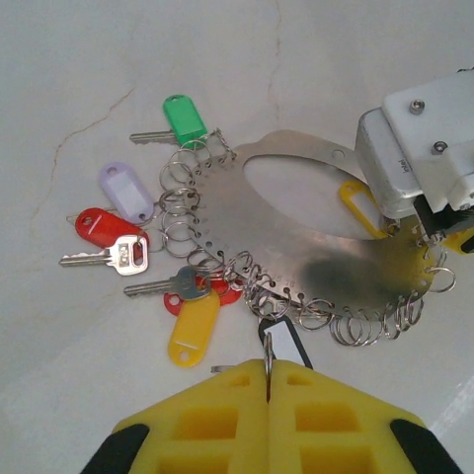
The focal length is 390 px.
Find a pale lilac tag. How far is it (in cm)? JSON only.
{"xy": [124, 189], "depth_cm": 25.8}
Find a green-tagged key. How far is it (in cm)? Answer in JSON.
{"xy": [183, 116], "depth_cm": 27.7}
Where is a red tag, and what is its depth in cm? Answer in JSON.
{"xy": [96, 225], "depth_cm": 24.2}
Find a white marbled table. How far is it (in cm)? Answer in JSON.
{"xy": [37, 68], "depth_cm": 28.4}
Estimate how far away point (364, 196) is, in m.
0.277
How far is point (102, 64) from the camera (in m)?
0.291
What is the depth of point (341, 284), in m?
0.250
